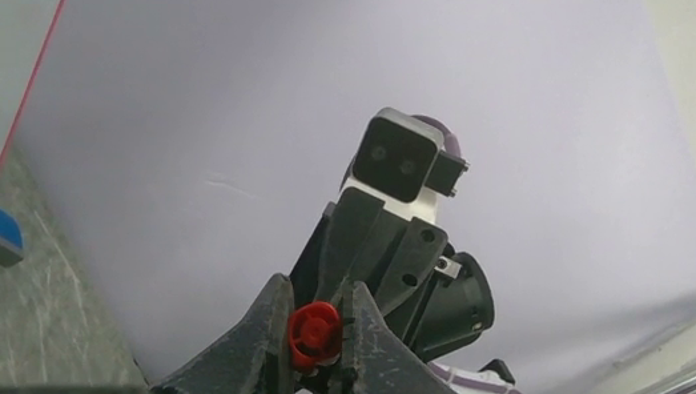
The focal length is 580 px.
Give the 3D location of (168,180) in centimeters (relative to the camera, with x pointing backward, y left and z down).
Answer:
(-78.3, 24.5, -2.2)

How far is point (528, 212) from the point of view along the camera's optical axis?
32.13 inches

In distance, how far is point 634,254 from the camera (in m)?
0.837

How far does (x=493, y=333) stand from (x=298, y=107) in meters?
0.437

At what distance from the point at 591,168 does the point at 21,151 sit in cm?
78.6

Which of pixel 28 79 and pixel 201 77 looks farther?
pixel 201 77

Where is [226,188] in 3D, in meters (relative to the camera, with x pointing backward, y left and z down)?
(-0.786, 0.165, -0.011)

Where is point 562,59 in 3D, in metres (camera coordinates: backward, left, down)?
(-0.790, -0.292, -0.187)

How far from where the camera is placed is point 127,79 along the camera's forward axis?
2.533 feet

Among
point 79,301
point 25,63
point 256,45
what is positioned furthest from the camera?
point 256,45

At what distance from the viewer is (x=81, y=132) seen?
0.774m

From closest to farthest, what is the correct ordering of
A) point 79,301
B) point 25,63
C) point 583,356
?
point 25,63 < point 79,301 < point 583,356

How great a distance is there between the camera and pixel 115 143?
0.777 meters

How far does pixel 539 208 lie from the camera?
816 millimetres

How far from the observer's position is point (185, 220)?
787 mm

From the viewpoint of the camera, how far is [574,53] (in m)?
0.790

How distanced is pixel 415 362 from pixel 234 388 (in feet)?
0.093

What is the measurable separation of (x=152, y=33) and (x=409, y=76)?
34.7cm

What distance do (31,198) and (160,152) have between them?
16.9 cm

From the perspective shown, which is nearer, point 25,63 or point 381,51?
point 25,63

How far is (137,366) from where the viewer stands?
31.36 inches

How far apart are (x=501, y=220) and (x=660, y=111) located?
0.887 ft
